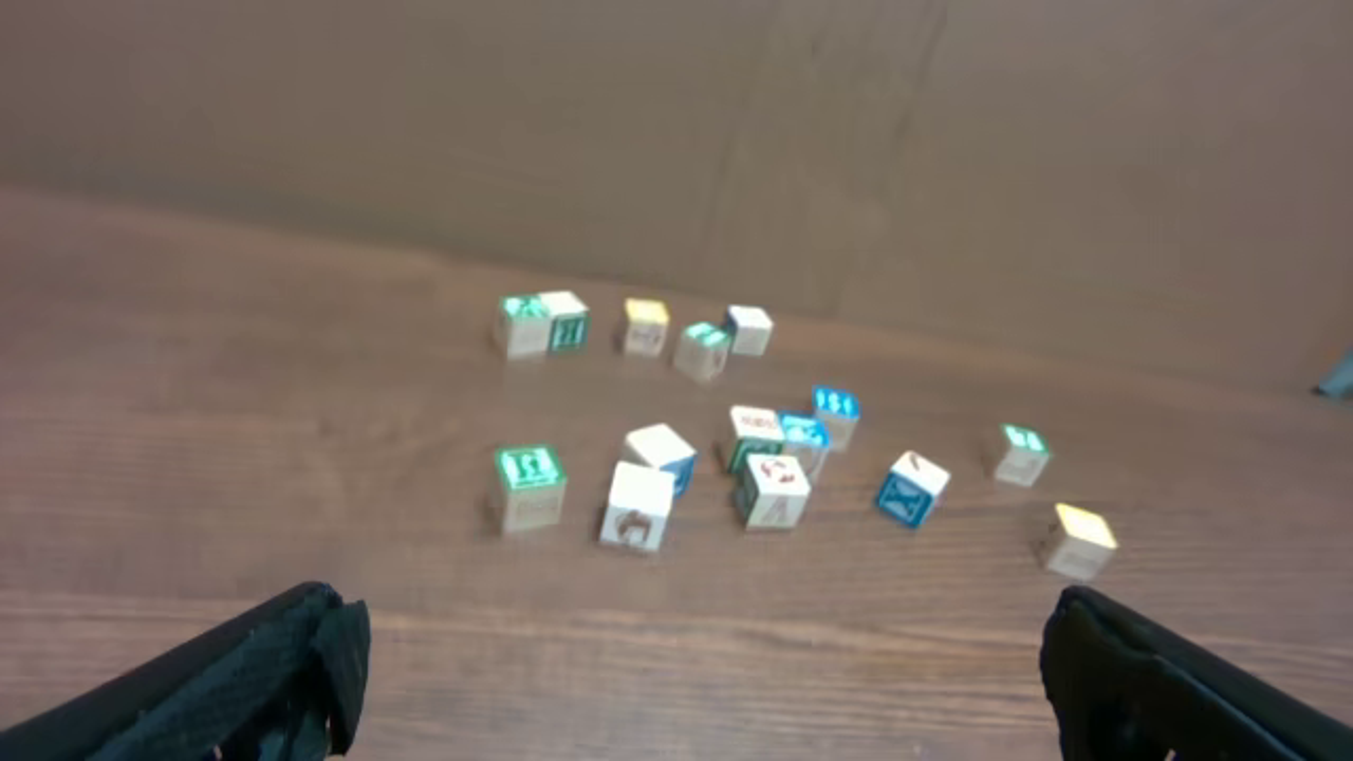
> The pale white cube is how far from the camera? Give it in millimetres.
338 mm
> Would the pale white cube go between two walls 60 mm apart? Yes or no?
yes
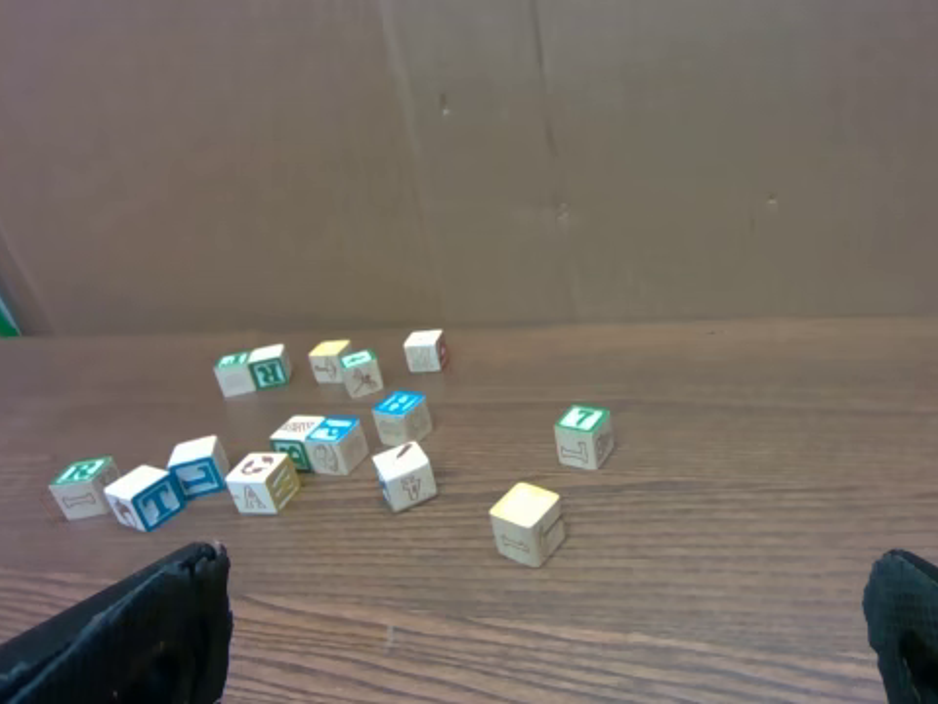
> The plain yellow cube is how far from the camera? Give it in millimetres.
341 mm
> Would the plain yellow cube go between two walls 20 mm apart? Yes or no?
no
